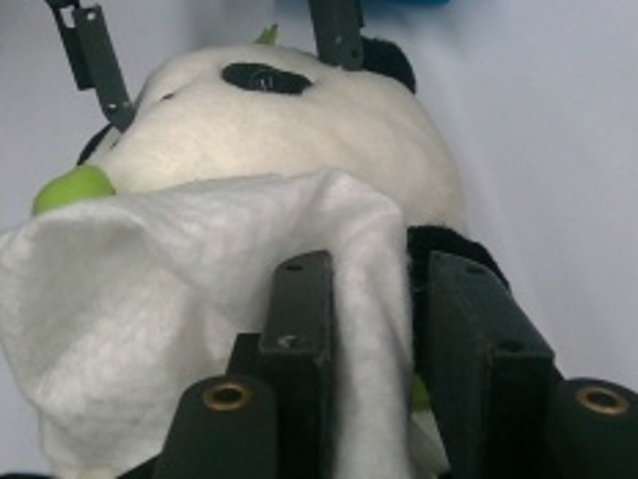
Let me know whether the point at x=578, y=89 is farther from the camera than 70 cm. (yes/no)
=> No.
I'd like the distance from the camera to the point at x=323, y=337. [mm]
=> Around 76 mm.
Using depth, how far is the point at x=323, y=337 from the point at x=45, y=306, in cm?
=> Around 4.8 cm.
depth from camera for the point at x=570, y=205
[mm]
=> Around 268 mm.
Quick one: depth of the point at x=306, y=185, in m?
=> Around 0.108 m.
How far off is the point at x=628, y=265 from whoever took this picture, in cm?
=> Around 25.2 cm.
